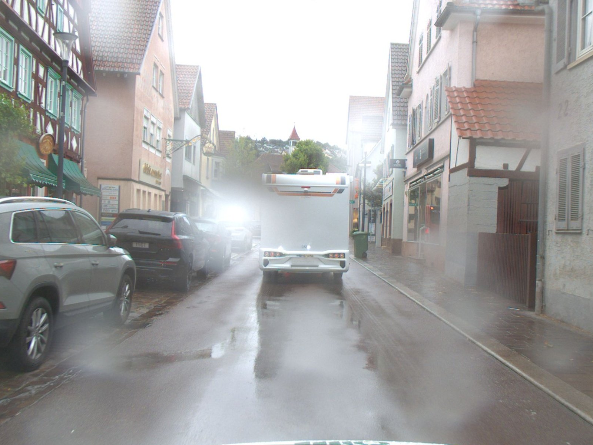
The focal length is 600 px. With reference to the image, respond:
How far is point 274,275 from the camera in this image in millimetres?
14536

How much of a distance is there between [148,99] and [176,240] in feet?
60.0

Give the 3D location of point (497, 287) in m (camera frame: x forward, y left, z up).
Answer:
(13.51, -4.58, -1.41)

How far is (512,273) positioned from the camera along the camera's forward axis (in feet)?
41.3

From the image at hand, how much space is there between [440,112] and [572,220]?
1132 cm

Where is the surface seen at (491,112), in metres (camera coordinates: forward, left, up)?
(15.82, -5.21, 2.79)

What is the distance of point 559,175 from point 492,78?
8683 mm

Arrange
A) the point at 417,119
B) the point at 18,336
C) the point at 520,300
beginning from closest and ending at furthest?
1. the point at 18,336
2. the point at 520,300
3. the point at 417,119

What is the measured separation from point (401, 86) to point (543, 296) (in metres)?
18.4

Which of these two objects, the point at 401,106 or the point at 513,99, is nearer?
the point at 513,99

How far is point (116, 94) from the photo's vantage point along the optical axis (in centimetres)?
2680

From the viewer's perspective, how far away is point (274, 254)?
14.5 m

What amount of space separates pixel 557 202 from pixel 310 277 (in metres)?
6.43

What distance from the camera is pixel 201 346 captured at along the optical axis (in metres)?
7.28

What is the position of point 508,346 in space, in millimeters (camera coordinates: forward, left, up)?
(7163, -2556, -1420)

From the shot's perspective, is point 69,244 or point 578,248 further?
point 578,248

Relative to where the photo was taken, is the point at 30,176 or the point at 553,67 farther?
the point at 30,176

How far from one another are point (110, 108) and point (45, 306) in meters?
22.8

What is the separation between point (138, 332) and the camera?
8125mm

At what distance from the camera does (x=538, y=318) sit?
31.0 ft

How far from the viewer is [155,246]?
12415 millimetres

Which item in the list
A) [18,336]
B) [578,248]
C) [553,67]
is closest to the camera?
[18,336]

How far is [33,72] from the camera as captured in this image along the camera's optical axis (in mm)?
17431
